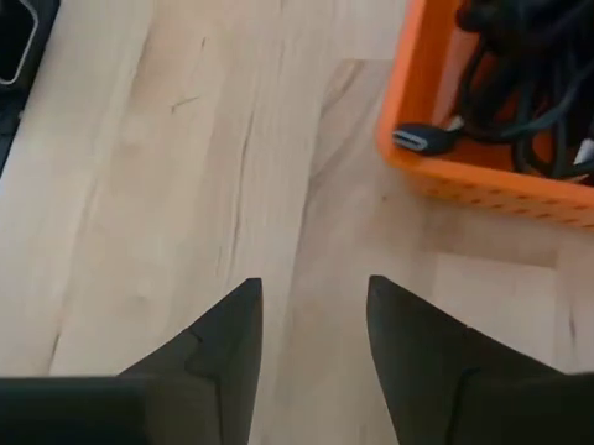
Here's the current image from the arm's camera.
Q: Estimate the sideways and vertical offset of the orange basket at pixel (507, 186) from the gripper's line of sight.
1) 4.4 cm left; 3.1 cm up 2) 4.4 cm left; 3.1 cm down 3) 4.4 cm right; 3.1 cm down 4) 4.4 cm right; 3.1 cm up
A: 4
